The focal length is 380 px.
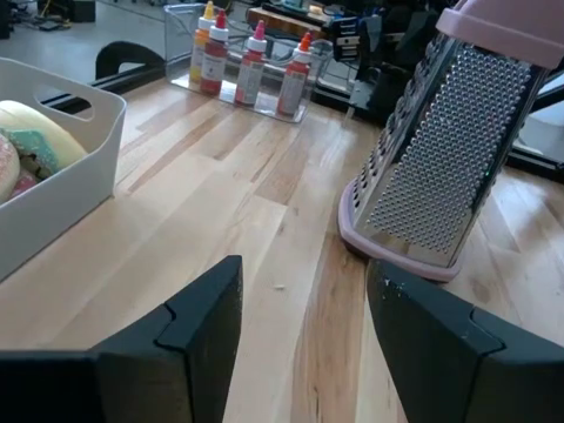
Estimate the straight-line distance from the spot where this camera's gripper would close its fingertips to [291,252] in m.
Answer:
0.24

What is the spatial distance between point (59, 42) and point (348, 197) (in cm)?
422.6

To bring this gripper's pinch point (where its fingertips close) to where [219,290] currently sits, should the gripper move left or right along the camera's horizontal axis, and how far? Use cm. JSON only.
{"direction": "left", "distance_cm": 2.1}

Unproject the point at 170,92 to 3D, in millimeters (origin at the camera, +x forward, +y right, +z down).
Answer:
(623, -183, -196)

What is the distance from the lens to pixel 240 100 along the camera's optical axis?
65.2 cm

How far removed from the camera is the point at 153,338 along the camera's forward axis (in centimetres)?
6.2

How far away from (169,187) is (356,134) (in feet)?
1.30

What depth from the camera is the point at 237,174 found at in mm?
438

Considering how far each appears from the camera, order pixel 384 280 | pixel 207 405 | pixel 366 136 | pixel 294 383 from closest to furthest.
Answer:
pixel 207 405, pixel 384 280, pixel 294 383, pixel 366 136

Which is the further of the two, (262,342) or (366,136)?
(366,136)

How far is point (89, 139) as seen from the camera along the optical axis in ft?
1.13

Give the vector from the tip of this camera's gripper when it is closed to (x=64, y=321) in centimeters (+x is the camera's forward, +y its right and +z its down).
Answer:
(12.5, -14.5, 4.9)

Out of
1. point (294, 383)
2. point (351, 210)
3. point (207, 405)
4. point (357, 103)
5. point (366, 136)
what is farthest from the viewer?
point (357, 103)

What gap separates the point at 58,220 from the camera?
0.28 m

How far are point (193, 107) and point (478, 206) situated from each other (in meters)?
0.43

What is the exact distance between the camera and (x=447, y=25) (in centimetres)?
29.3

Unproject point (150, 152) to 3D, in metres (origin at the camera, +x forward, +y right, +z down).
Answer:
(0.434, -0.151, -0.068)

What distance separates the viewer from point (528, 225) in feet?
1.90

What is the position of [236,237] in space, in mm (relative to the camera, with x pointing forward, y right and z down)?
(343, -41, 24)

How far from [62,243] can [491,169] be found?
1.146ft

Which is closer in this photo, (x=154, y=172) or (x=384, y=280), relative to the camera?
(x=384, y=280)

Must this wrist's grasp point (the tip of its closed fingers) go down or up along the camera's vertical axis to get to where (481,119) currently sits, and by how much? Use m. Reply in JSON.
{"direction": "up", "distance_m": 0.094}

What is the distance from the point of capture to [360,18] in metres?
0.53

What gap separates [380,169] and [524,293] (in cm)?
22.8

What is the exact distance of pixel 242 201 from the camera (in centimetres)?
39.4

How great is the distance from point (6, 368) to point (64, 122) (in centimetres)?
36.7

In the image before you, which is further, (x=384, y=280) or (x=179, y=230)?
(x=179, y=230)
